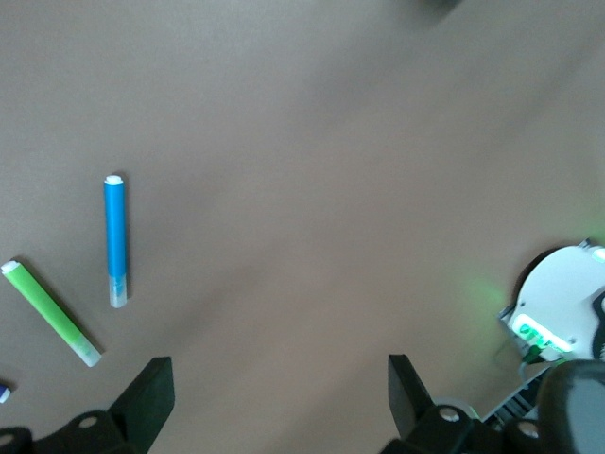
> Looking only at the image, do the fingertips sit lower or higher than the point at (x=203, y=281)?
Lower
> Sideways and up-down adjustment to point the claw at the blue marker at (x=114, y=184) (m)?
Left: 0.153 metres, up: 0.079 metres
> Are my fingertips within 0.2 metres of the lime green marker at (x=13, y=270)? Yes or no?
No
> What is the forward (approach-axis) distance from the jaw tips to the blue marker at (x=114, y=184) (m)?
About 0.165 metres
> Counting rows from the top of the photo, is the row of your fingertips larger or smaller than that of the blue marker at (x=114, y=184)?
Larger
